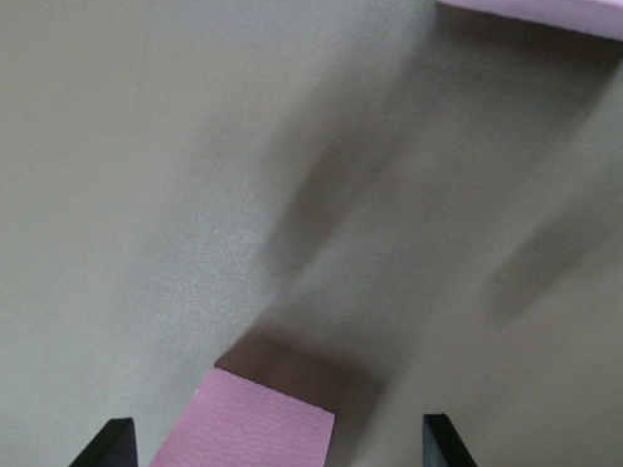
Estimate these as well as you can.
distance camera the point at column 152, row 86
Answer in a sentence.

The point at column 152, row 86 lies at roughly 174 millimetres from the camera.

For this image, determine the depth of the point at column 473, row 83. Answer in a sentence.

The range from the camera to the point at column 473, row 83 is 152 millimetres.

What's the depth to the point at column 152, row 131? Answer in a sentence.

The camera is separated from the point at column 152, row 131 by 181 millimetres.

Say which is nearer to the lens: the point at column 262, row 117 or the point at column 384, row 389. Answer in a sentence.

The point at column 262, row 117 and the point at column 384, row 389 differ in depth, and the closer of them is the point at column 262, row 117.

Say whether the point at column 531, row 327 is located less than 300 millimetres from the camera that shot this. (Y/N)

Y

Looking at this photo, what's the depth of the point at column 621, row 422? Answer in a sentence.

The distance from the camera to the point at column 621, row 422 comes out to 185 millimetres.

The point at column 384, row 389 to the point at column 152, row 86, how far? Answer in a sentence.

The direct distance between the point at column 384, row 389 and the point at column 152, row 86 works out to 149 millimetres.

I'd like to know the distance between the point at column 621, row 422 and the point at column 531, row 327. Answer in a sentence.

The direct distance between the point at column 621, row 422 and the point at column 531, row 327 works out to 55 millimetres.

